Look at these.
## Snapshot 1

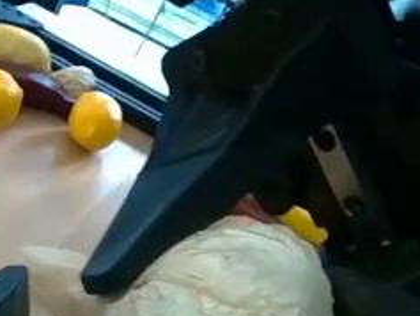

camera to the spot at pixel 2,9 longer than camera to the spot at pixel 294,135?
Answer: yep
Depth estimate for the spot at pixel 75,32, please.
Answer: 73.8 centimetres
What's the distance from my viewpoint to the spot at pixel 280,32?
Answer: 12.8 centimetres
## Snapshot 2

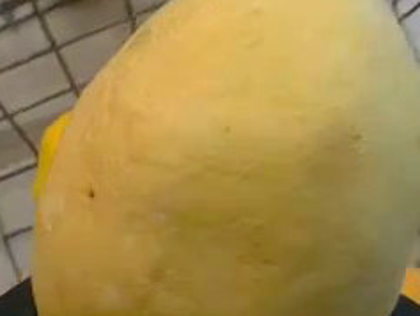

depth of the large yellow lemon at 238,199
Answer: 6.7 centimetres
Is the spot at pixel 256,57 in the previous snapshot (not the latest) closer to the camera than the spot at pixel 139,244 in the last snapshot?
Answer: nope
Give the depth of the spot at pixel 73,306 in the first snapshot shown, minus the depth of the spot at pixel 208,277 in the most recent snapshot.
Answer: 3.4 centimetres
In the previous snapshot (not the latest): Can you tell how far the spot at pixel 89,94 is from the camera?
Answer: 53.9 centimetres
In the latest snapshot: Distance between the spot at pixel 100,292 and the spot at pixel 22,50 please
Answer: 21.6 centimetres
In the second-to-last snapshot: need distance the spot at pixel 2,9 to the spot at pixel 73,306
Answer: 64.9 centimetres
